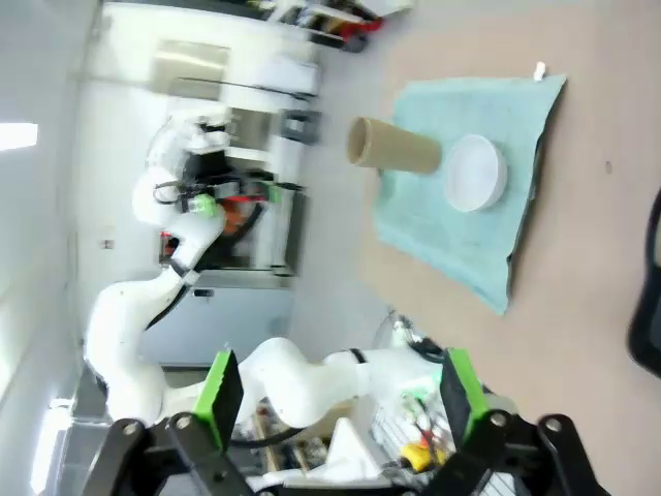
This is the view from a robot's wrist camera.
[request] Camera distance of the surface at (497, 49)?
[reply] 508 millimetres
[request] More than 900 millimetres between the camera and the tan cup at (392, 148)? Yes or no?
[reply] No
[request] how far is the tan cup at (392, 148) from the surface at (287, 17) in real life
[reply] 3114 millimetres
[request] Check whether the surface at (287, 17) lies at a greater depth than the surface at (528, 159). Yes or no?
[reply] Yes
